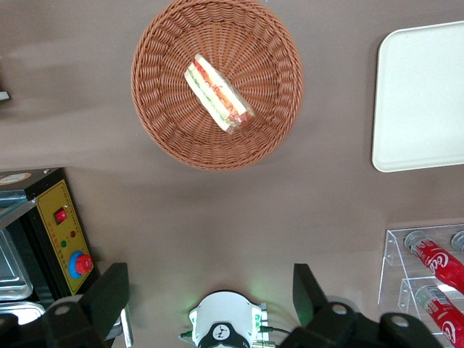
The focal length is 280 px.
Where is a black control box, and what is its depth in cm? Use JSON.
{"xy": [54, 232], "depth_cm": 54.3}
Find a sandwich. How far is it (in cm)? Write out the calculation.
Pixel: (218, 95)
Edge pixels: (203, 105), (228, 83)
Apparent span = √((228 - 203)² + (105 - 83)²) = 33 px
Real span ≈ 5.2 cm
Distance = focal length · real span / apparent span = 280 · 5.2 / 33 = 44.1 cm
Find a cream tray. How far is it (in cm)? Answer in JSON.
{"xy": [420, 95], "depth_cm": 52.8}
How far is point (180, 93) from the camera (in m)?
0.519
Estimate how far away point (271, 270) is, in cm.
68.7
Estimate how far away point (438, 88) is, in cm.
52.3
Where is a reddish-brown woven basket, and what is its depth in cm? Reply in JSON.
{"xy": [167, 123], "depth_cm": 53.4}
